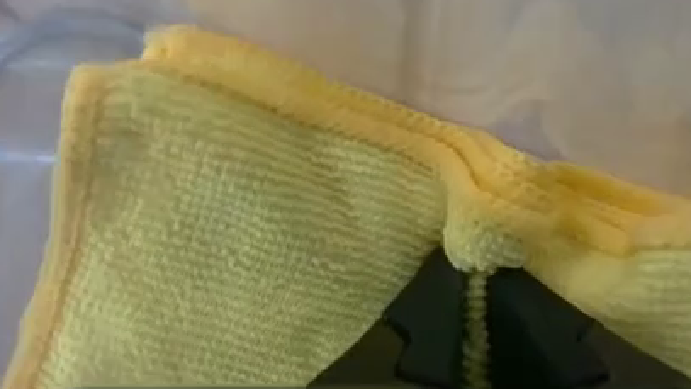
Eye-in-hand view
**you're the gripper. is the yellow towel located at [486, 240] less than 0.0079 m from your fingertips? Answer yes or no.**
No.

